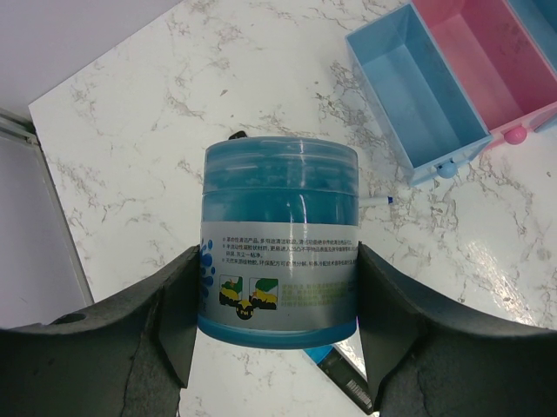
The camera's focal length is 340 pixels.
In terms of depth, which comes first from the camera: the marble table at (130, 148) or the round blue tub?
The round blue tub.
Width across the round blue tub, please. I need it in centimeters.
5.8 centimetres.
